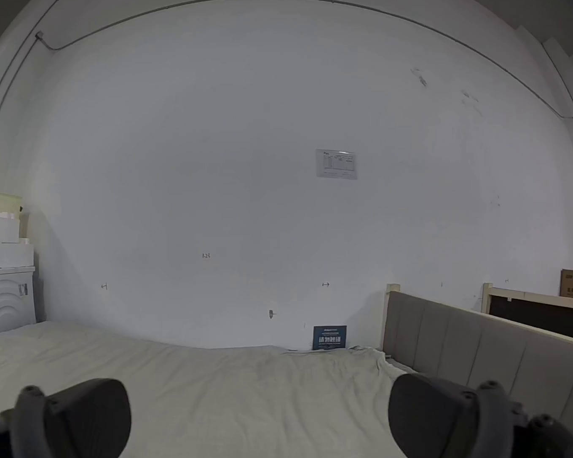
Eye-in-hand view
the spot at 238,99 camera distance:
128cm
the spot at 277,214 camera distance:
122cm
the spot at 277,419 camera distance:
51cm
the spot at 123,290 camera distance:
110cm
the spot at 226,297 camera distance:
114cm
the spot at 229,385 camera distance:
68cm
